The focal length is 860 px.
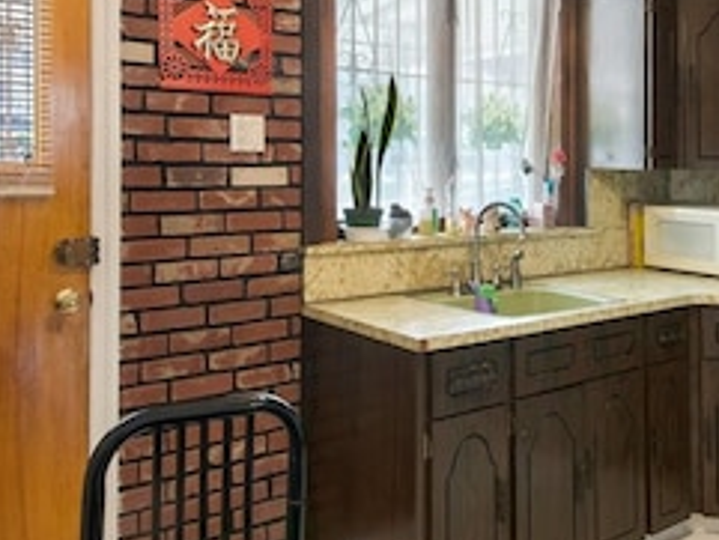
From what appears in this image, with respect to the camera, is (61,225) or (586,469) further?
(586,469)

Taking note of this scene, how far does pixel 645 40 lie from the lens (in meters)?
3.49

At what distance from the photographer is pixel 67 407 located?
8.30 ft

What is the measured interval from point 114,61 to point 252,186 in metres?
0.57

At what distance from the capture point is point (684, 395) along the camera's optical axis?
10.5ft

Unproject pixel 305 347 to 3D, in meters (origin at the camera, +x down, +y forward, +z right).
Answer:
(0.24, 2.95, -0.16)

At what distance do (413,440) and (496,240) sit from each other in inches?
42.7

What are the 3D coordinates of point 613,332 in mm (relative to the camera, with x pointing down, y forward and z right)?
(202, 2900, 865)

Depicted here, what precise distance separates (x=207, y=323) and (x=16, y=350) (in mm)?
543

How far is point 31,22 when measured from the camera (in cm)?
232

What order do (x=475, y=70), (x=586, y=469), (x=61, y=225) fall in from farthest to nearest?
(x=475, y=70)
(x=586, y=469)
(x=61, y=225)

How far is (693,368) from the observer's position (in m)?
3.19

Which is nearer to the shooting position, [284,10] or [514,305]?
[284,10]

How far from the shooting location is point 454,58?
3.38m

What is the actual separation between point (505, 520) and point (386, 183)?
1259 mm

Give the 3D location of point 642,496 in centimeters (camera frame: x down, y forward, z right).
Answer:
(78, 308, 100)

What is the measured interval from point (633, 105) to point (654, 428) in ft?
4.39

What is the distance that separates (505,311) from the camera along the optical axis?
10.5 ft

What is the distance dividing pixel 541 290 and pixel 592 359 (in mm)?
536

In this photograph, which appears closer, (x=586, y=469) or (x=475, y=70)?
(x=586, y=469)

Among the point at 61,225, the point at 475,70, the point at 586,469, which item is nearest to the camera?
the point at 61,225

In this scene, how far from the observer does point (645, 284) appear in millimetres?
3384

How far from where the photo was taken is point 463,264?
130 inches
